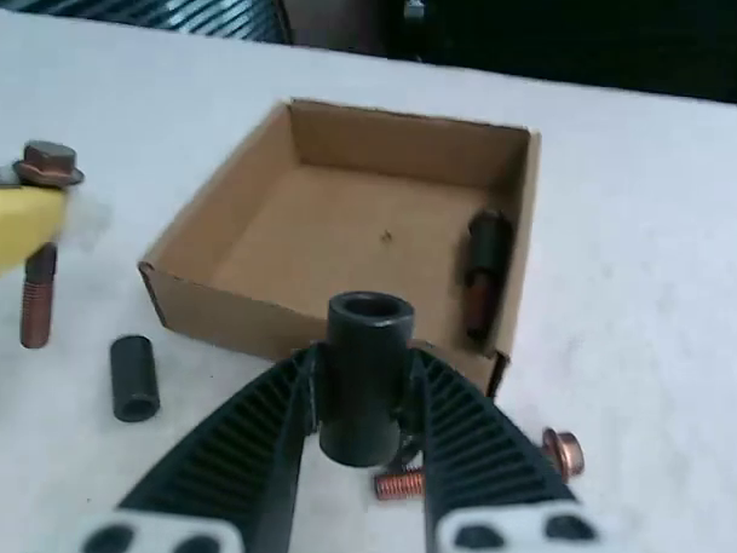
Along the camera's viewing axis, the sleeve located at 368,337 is 0.121 meters out.
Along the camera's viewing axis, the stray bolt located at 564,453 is 0.196 meters out.
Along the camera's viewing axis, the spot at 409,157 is 0.324 meters out.
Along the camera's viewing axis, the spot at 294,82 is 0.411 meters out.
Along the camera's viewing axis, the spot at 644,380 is 0.220 meters out.
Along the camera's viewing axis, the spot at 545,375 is 0.224 meters out.
